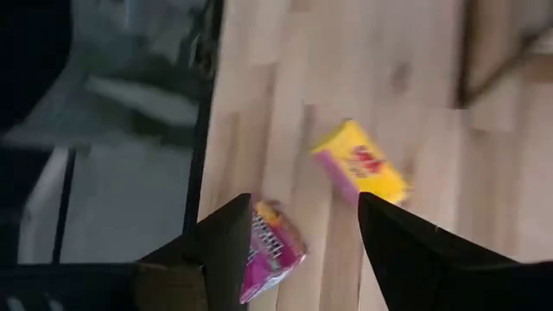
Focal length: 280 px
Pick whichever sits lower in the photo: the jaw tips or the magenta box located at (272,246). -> In the photo, the magenta box located at (272,246) appears lower than the jaw tips.
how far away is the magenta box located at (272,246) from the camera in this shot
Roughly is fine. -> It's about 26 cm away.
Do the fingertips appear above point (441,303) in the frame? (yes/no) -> Yes.
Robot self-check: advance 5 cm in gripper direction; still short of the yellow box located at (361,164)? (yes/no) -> Yes.
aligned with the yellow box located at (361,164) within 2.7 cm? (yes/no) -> No.
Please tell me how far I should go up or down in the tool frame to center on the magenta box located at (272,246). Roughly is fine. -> Nudge it 12 cm down.
